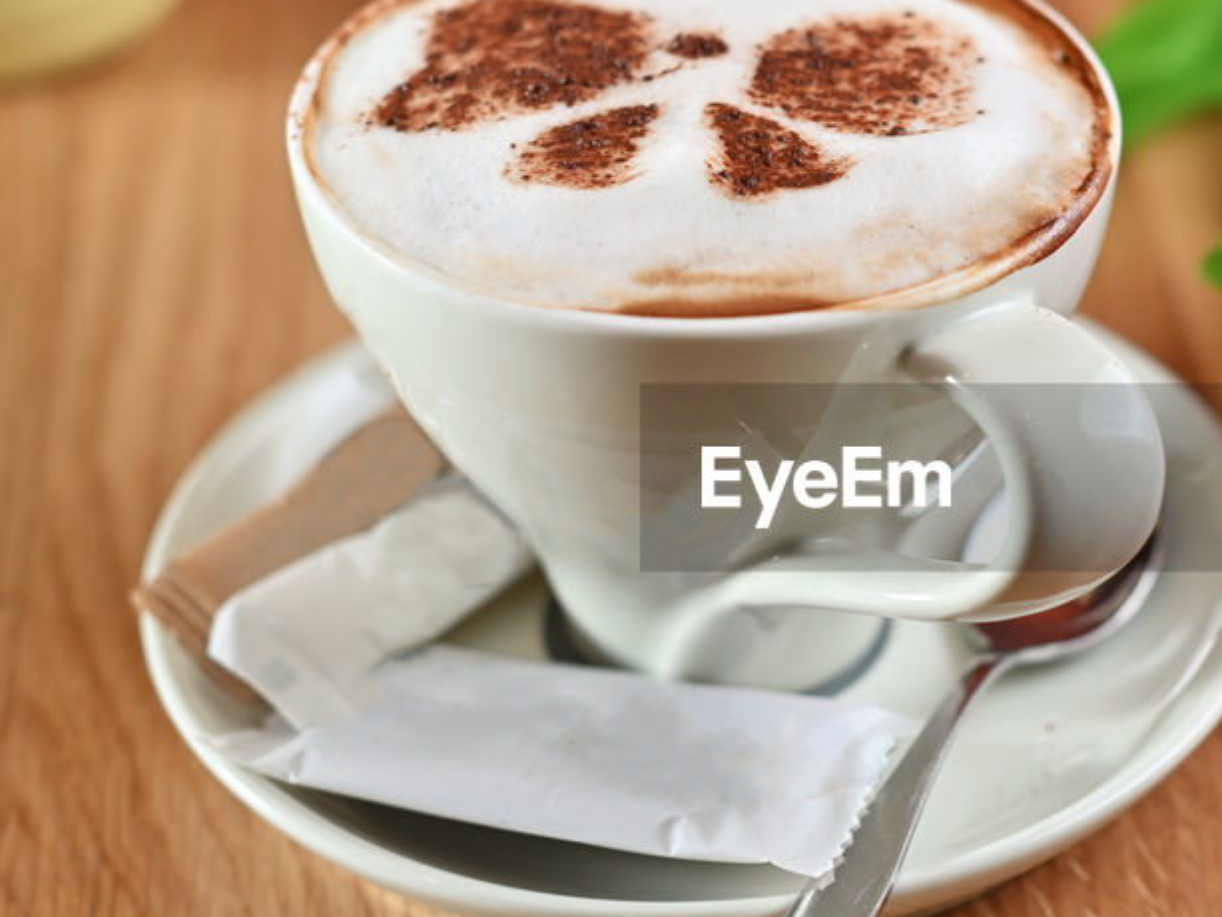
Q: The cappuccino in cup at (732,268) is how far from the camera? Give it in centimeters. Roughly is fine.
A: The cappuccino in cup at (732,268) lies at roughly 35 centimeters from the camera.
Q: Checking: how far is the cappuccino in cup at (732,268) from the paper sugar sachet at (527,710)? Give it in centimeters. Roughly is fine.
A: Measured point to point, the cappuccino in cup at (732,268) and the paper sugar sachet at (527,710) are 7 centimeters apart.
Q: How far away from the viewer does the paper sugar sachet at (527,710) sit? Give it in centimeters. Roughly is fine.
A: The distance between the lens and the paper sugar sachet at (527,710) is 39 centimeters.
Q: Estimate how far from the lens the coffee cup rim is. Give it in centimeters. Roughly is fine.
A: In camera coordinates, the coffee cup rim has a depth of 34 centimeters.
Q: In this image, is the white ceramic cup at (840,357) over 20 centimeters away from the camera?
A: yes
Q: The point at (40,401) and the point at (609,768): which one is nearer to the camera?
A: In the comparison between the point at (40,401) and the point at (609,768), the closer to the camera is the point at (609,768).
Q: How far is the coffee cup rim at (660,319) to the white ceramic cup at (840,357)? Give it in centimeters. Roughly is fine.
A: The estimated distance from the white ceramic cup at (840,357) to the coffee cup rim at (660,319) is 2 centimeters.
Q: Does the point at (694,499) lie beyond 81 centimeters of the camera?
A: no
